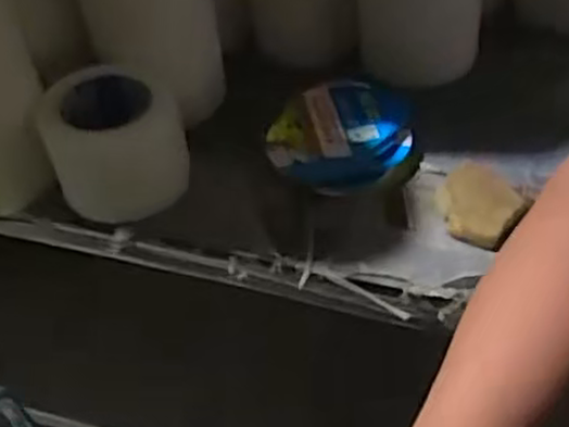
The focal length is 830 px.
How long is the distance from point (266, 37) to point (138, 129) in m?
0.419

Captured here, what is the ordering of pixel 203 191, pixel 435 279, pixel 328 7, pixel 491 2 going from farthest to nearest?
pixel 328 7, pixel 491 2, pixel 203 191, pixel 435 279

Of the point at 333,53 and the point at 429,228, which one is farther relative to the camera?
the point at 333,53

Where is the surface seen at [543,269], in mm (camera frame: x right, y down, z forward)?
(120, 26, 380)

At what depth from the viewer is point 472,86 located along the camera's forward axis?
878 mm

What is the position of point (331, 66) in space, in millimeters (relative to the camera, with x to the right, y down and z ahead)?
(63, -193, 1090)

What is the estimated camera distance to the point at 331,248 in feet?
2.491

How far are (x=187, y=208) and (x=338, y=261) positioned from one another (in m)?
0.160

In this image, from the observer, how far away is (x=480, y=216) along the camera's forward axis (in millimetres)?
747

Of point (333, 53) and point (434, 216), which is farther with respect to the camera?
point (333, 53)

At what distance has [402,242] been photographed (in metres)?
0.763

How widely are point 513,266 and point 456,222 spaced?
14.31 inches

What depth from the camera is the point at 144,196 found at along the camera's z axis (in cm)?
80.3

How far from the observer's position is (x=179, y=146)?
0.772 meters

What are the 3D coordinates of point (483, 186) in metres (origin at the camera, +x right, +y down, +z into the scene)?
(0.190, -0.026, 0.782)

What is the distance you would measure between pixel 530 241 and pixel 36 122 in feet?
1.700

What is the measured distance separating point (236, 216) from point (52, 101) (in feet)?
0.662

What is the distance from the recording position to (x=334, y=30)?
110.7 cm

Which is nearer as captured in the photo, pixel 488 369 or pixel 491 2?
pixel 488 369

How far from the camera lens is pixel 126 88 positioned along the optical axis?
80.0 centimetres

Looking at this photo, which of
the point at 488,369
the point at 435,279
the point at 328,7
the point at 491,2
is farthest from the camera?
the point at 328,7

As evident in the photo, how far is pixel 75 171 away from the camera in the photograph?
2.603 feet
